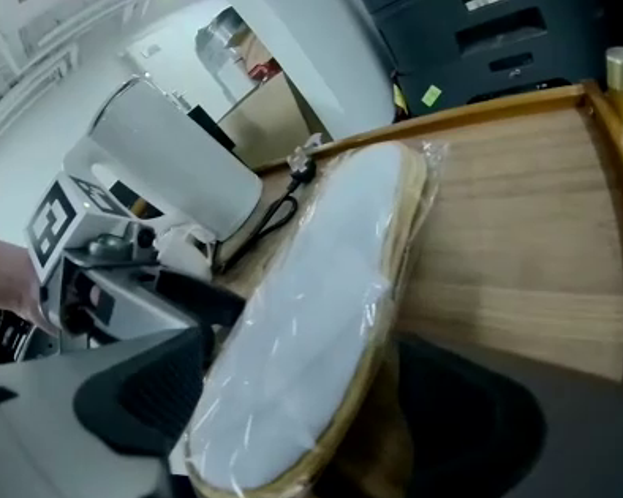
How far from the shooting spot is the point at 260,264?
26.2 centimetres

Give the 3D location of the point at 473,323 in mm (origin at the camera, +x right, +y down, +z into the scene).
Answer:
(80, 38, 106)

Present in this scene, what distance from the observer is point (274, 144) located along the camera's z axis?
2.499 feet

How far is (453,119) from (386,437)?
233 mm

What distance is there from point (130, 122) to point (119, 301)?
24.5cm

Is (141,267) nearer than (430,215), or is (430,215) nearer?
(430,215)

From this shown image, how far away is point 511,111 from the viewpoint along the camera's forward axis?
140mm

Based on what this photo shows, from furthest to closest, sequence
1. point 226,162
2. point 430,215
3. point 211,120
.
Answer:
1. point 211,120
2. point 226,162
3. point 430,215

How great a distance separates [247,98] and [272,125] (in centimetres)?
13.6

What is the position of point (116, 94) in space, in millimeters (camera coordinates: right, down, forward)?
(-244, -187, 207)

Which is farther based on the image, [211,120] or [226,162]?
[211,120]

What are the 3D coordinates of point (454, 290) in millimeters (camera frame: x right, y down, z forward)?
(77, 24, 121)

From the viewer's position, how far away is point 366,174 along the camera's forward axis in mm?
139

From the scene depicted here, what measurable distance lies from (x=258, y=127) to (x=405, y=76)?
19.70 inches

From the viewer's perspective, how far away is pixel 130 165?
25.6 centimetres

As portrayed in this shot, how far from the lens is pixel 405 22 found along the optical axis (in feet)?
1.308

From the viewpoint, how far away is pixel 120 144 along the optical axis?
0.236 meters

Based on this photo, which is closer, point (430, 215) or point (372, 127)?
point (430, 215)

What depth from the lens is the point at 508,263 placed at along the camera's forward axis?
10.7cm

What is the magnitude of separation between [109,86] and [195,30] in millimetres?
1471

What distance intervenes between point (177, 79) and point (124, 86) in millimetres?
3369

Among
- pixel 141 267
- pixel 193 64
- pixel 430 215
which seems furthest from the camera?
pixel 193 64

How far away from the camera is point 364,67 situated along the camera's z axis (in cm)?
65.5
